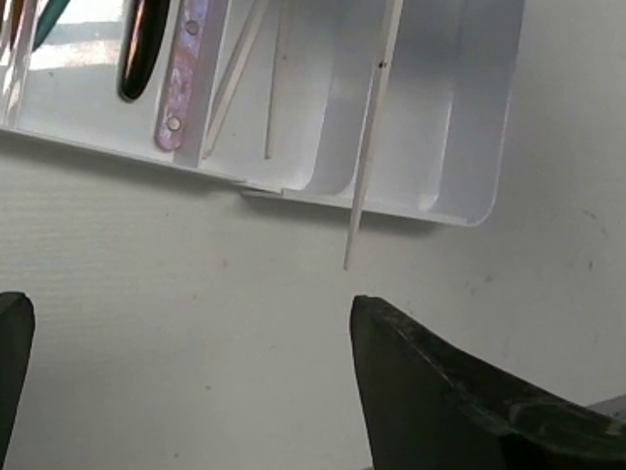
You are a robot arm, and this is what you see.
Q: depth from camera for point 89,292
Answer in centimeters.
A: 30.1 centimeters
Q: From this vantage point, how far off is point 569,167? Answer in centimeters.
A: 48.0 centimeters
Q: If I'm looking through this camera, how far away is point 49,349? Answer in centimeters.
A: 29.3 centimeters
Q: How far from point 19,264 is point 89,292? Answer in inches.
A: 1.4 inches
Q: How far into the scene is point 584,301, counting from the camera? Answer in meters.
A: 0.504 meters
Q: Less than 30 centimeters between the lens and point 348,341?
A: no
